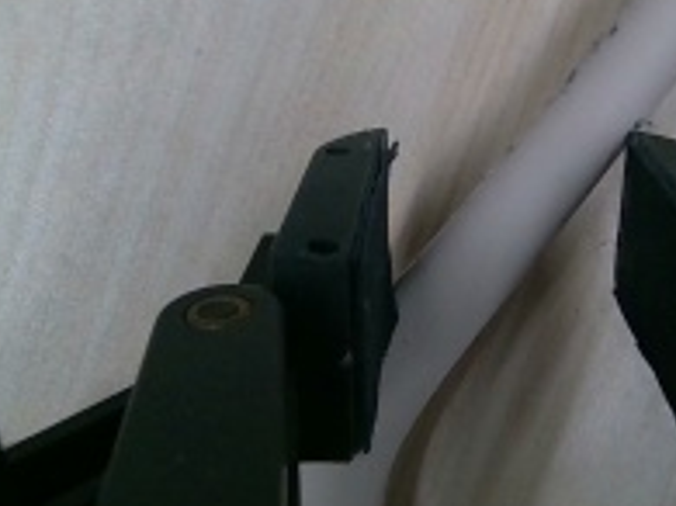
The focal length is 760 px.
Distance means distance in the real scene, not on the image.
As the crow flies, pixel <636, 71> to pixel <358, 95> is 2 inches.
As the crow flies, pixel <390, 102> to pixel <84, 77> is 2 inches.
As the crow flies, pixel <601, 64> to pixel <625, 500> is 3 inches.
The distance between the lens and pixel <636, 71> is 4 inches.
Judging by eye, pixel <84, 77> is 5 inches from the camera.
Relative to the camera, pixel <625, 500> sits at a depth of 5 inches.
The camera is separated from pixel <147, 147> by 5 inches.
